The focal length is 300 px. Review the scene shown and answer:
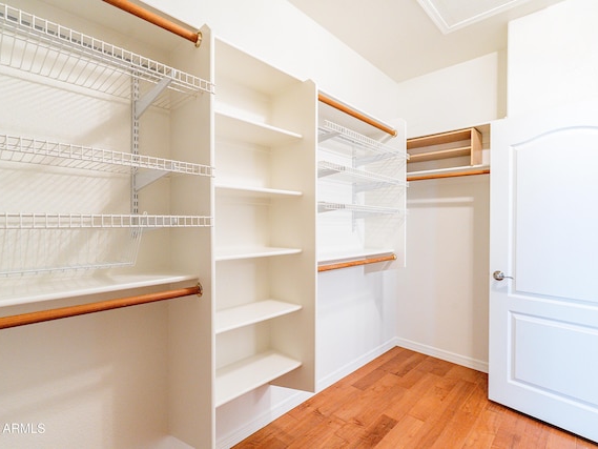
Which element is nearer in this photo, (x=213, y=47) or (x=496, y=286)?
(x=213, y=47)

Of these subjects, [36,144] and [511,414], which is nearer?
[36,144]

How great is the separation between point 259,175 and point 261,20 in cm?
95

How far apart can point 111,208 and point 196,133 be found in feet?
1.57

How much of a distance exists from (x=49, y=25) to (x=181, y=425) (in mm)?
1685

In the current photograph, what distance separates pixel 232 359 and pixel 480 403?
1.82m

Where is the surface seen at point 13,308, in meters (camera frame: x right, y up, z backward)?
(-1.01, -0.30, -1.09)

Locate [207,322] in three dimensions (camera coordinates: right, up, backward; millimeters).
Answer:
(-374, -401, -1241)

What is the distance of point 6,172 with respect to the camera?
1.08 meters

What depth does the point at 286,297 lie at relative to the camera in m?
1.78

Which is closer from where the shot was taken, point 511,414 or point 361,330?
point 511,414

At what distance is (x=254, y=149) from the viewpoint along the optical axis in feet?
5.91

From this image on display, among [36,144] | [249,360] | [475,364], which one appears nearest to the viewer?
[36,144]

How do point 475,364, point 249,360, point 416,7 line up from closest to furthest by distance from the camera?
point 249,360
point 416,7
point 475,364

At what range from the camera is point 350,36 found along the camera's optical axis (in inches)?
93.5

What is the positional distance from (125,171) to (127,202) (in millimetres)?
134

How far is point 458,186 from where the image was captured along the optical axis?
8.89ft

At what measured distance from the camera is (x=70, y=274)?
1.19m

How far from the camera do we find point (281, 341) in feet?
5.94

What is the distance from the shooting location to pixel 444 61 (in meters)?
2.72

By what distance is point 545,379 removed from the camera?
192cm

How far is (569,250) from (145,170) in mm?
2446

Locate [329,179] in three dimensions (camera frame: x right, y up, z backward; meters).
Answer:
(0.24, 0.35, -2.33)
